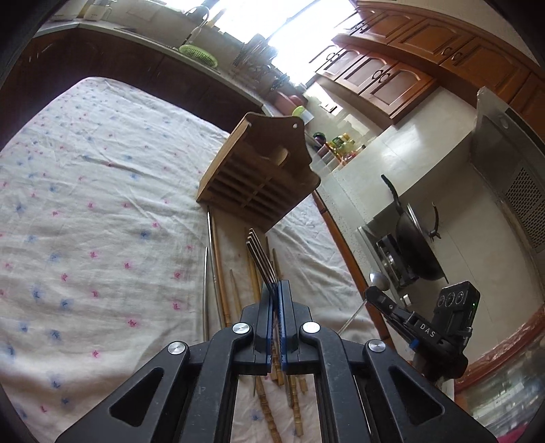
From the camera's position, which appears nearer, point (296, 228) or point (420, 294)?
point (296, 228)

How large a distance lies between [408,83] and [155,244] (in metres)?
1.477

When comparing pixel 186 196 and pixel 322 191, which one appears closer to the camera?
pixel 186 196

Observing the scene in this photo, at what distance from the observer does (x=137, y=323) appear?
0.539 feet

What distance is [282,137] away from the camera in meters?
0.338

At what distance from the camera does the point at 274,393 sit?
181mm

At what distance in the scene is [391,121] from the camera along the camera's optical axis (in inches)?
38.28

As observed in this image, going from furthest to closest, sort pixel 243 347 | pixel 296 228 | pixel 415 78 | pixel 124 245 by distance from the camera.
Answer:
pixel 415 78, pixel 296 228, pixel 124 245, pixel 243 347

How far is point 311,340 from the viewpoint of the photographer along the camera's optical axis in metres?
0.074

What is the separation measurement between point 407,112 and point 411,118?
0.054m

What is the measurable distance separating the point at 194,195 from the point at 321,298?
0.283 meters

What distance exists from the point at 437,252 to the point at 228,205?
1.043m

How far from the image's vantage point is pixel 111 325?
0.468 ft

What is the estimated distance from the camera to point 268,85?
1.315 m

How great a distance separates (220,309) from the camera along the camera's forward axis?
0.797 ft

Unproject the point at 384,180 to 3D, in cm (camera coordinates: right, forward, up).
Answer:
(51.9, 89.0, 24.0)

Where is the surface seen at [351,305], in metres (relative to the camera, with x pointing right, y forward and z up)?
(0.170, 0.423, -0.159)

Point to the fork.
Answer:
[261, 259]
